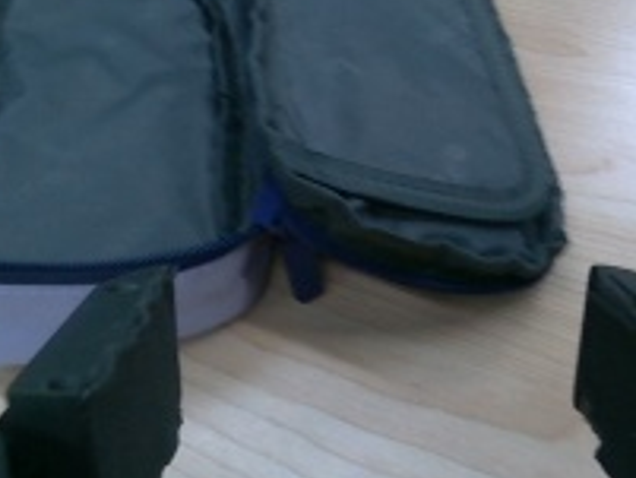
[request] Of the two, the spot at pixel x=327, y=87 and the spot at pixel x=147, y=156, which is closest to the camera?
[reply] The spot at pixel x=327, y=87, it seems.
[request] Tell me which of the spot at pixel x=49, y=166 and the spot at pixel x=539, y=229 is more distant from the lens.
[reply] That would be the spot at pixel x=49, y=166.
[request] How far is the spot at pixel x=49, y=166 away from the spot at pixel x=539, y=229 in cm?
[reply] Approximately 16.5 cm.
